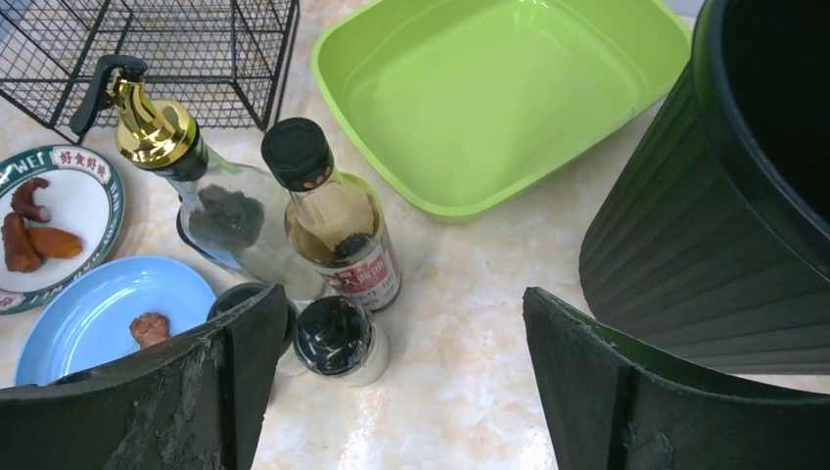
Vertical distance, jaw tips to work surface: 0.270 meters
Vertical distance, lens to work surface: 0.415 meters
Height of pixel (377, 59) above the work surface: 0.022 meters
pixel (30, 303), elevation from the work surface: 0.018 meters
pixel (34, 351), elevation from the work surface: 0.023 meters
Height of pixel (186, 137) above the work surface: 0.256 meters
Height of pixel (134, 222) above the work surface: 0.000 meters
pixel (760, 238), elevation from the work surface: 0.242 meters
